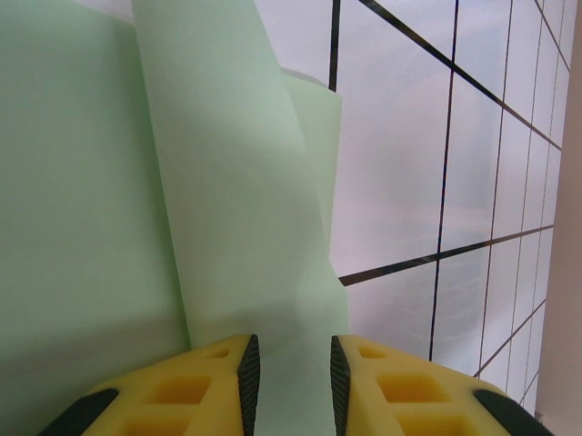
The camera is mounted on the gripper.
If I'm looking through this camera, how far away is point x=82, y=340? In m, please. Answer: 0.069m.
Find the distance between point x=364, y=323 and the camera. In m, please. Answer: 0.144m.
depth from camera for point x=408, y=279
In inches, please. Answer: 6.7in.
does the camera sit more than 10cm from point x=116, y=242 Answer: Nope.
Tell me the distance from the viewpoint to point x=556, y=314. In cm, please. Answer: 53.5cm.
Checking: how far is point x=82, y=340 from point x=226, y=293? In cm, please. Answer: 3.1cm.
